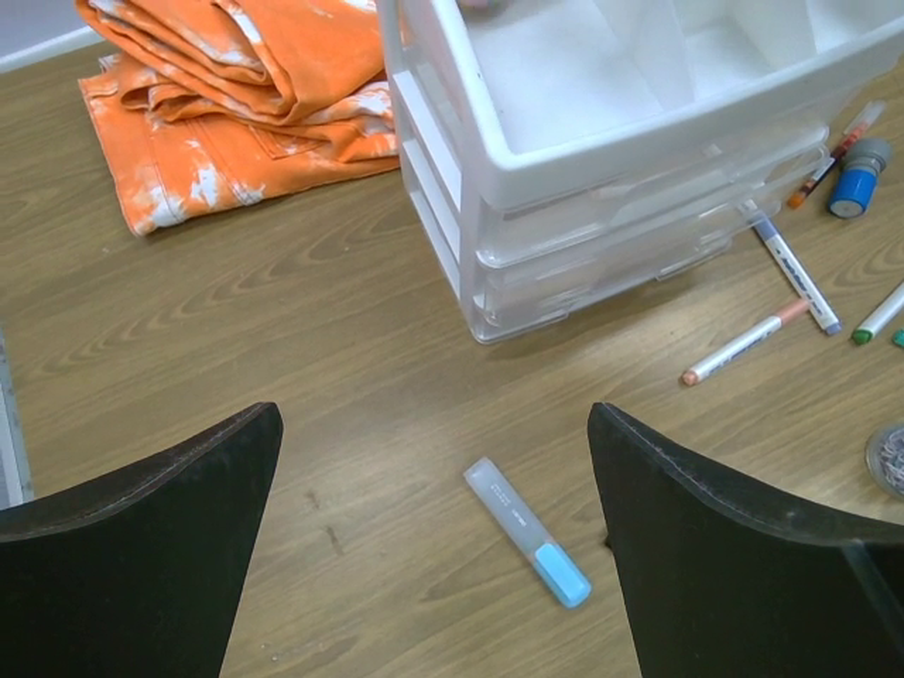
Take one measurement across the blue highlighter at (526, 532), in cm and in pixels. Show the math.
Actual span ≈ 11.8 cm
Endpoints: (473, 465), (582, 602)
Span in the image = √((582 − 473)² + (602 − 465)²) = 175 px
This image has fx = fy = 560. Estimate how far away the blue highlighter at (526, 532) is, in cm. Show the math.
Distance = focal length × actual span ÷ span in the image = 560 × 11.8 ÷ 175 = 37.8 cm
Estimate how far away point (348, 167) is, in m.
0.477
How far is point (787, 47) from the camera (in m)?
0.264
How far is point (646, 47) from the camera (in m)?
0.260
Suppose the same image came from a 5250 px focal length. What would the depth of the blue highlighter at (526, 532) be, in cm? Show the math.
Distance = focal length × actual span ÷ span in the image = 5250 × 11.8 ÷ 175 = 354.0 cm
